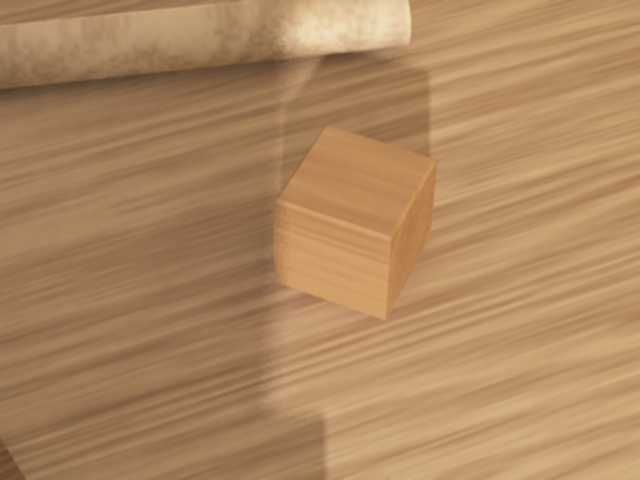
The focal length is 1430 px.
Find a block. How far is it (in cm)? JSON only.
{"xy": [354, 221], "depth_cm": 47.1}
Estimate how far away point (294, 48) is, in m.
0.578
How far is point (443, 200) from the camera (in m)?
0.537
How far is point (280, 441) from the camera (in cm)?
46.3
